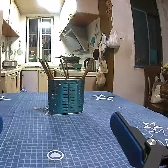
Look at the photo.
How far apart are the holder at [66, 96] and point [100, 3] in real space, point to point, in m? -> 1.72m
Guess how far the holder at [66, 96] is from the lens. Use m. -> 0.50m
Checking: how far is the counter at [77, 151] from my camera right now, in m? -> 0.28m
